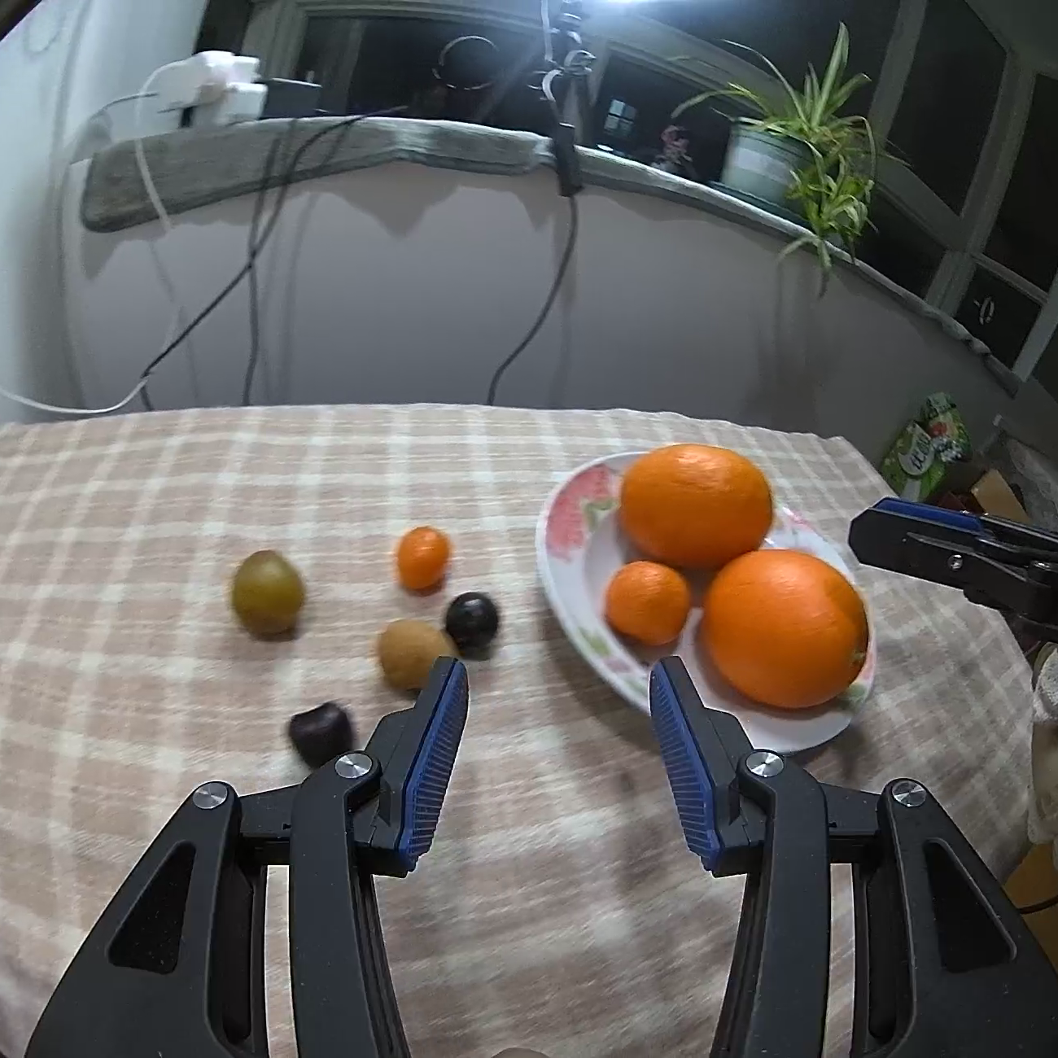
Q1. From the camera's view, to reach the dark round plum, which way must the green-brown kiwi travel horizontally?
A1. Right.

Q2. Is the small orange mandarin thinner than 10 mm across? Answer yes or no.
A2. No.

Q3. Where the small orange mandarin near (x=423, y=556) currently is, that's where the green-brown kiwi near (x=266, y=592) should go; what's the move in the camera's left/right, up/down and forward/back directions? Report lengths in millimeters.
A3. 53 mm to the right, then 13 mm up, then 41 mm forward.

